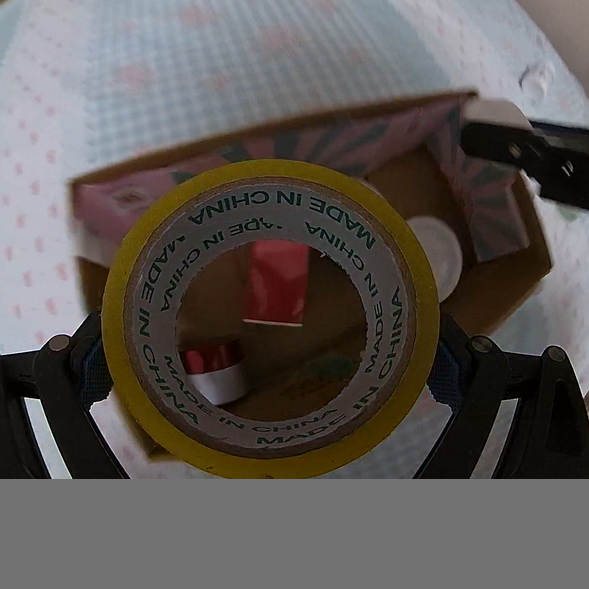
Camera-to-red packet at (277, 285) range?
19.6 centimetres
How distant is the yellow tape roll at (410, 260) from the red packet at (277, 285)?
12.2 centimetres
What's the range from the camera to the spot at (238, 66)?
25.7 centimetres
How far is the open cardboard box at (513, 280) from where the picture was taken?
19.3 centimetres
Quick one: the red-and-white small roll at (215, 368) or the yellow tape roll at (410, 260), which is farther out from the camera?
the red-and-white small roll
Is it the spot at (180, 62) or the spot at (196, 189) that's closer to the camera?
the spot at (196, 189)
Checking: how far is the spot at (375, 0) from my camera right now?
31.0 centimetres
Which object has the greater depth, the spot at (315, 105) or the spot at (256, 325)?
the spot at (315, 105)
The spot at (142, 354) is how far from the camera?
7.2 centimetres
